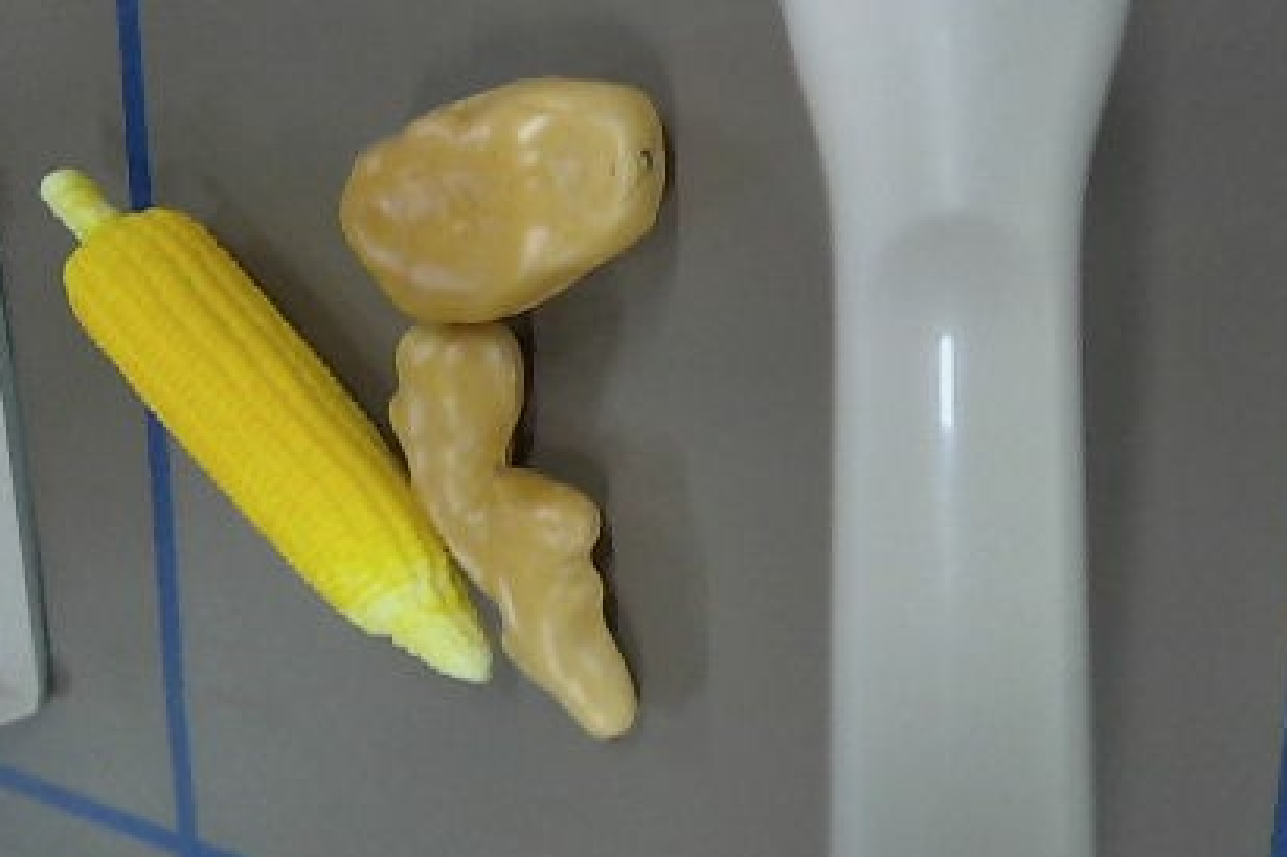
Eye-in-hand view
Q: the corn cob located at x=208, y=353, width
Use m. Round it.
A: 0.05 metres
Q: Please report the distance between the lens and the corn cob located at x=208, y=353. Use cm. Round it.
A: 44 centimetres
